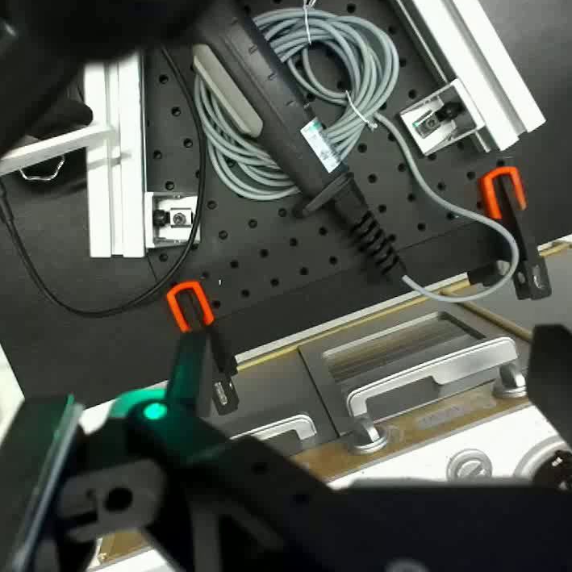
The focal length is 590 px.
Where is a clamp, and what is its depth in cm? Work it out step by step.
Position in the image: (225, 395)
Opposite edges: (179, 284), (236, 408)
Apparent size = √((236 − 179)² + (408 − 284)²) = 136 px
Real size ≈ 10.9 cm
Depth = focal length × real size / apparent size = 590 × 10.9 / 136 = 47.3 cm
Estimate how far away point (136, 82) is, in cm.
43.7
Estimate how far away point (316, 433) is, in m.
0.825
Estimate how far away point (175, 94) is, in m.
0.463
